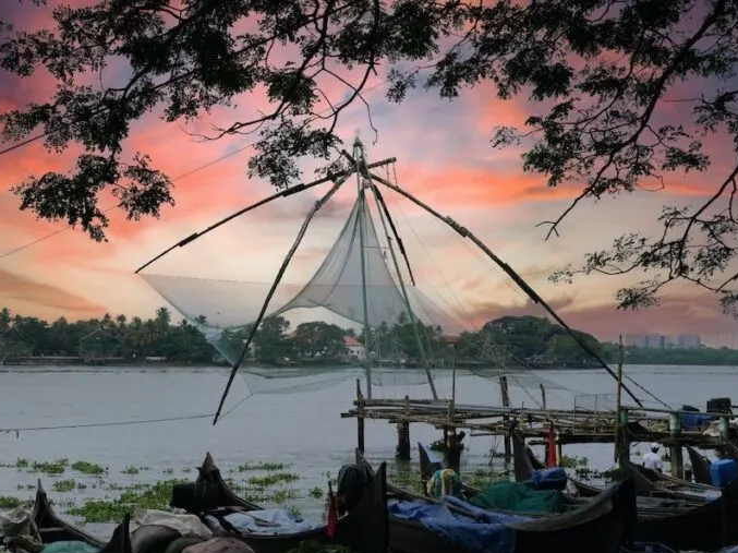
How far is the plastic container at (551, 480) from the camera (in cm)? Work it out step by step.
Edge pixels: (529, 480), (567, 480)
Actual size: about 40.5 cm
Size in the image = 567 - 529 = 38 px
Focal length: about 880 px
Distance = focal length * actual size / size in the image = 880 * 40.5 / 38 = 937.9 cm
